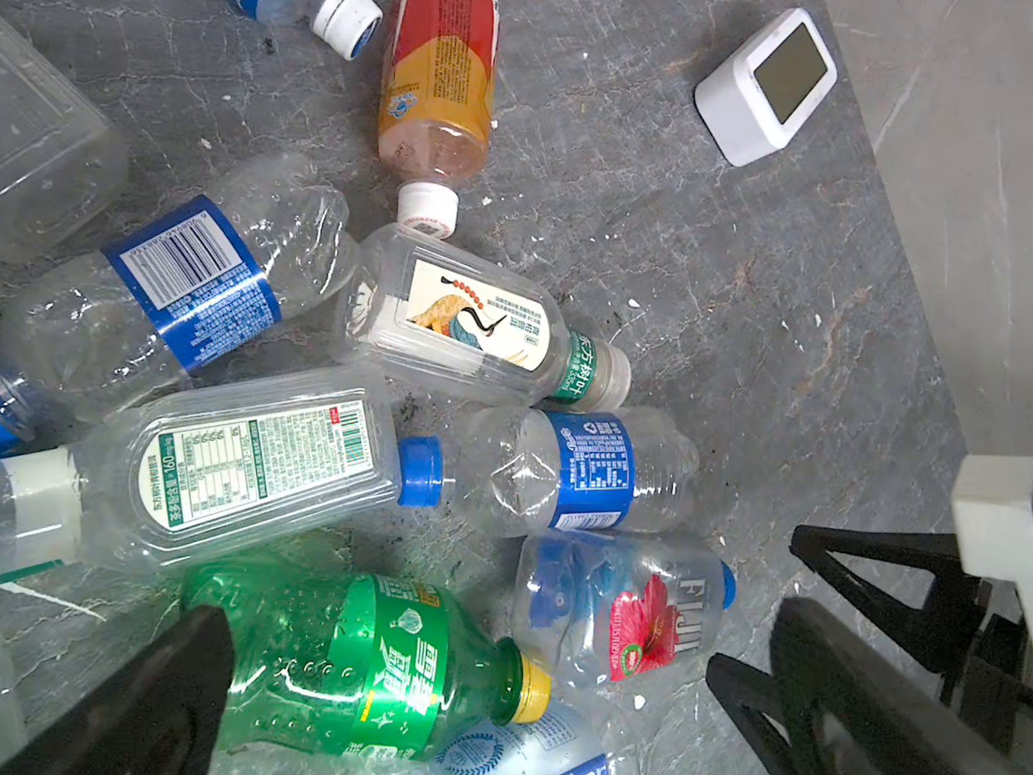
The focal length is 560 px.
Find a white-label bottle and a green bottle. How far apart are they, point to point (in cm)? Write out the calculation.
White-label bottle: at (218, 470), depth ≈ 19.5 cm
Green bottle: at (368, 668), depth ≈ 20.4 cm
Gap across the image ≈ 8.6 cm
Depth gap = 20.4 − 19.5 = 0.9 cm
Total distance = √(gap across the image² + depth gap²) = √(8.6² + 0.9²) = 8.6 cm
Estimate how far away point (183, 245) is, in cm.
20.8
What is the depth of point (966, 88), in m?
0.566
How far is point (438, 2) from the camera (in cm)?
28.6
